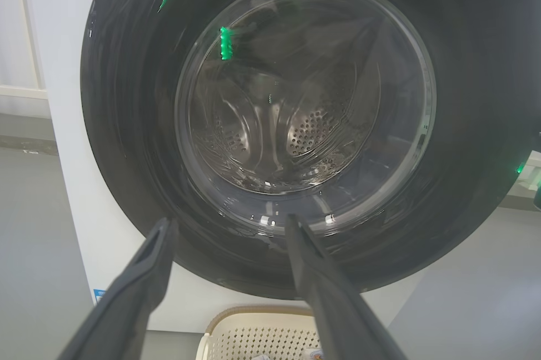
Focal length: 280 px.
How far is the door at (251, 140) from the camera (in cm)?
30.8
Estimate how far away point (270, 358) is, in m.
0.512
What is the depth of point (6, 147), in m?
1.112
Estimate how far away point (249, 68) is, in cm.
33.7
